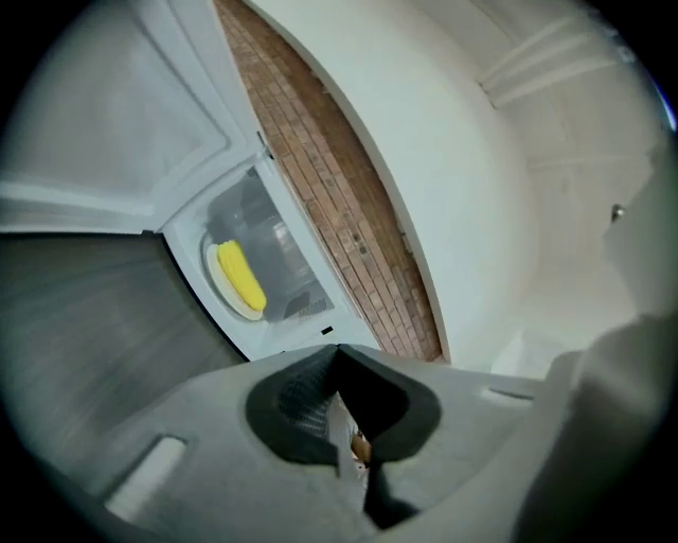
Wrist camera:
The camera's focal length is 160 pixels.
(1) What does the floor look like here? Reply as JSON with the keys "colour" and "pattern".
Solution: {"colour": "brown", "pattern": "narrow brick-like or plank-like strips"}
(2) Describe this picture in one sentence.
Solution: A wide-angle view past a gripper shows a yellow corn-like object on a pale plate inside a white appliance, with a brown floor and white surfaces nearby.
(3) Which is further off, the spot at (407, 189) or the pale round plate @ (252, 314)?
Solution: The spot at (407, 189), by depth.
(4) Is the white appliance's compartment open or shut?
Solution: The compartment is open.
